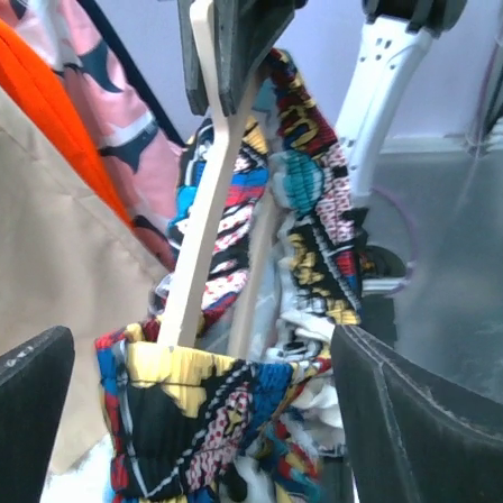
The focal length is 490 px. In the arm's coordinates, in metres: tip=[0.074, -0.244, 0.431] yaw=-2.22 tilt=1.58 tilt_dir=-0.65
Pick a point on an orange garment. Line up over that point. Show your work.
Orange garment: pixel (29, 79)
Where the gripper would land: (210, 355)
Gap right in the picture ≈ -0.158 m
Gap up in the picture ≈ 0.292 m
Picture right, in the arm's axes = (cos(yaw), sin(yaw)) = (cos(-2.22), sin(-2.22)) = (-0.605, -0.797)
Picture up, in the arm's axes = (-sin(yaw), cos(yaw)) = (0.797, -0.605)
Move = gap right · picture right + gap up · picture up = -0.158 · (-0.605, -0.797) + 0.292 · (0.797, -0.605) = (0.328, -0.051) m
Goal = tip + move = (0.074, -0.244) + (0.328, -0.051) = (0.402, -0.295) m
Length of the move = √(0.328² + (-0.051)²) = 0.332 m
Lined up before the move (within 0.02 m)? 0.332 ≥ 0.02, so no
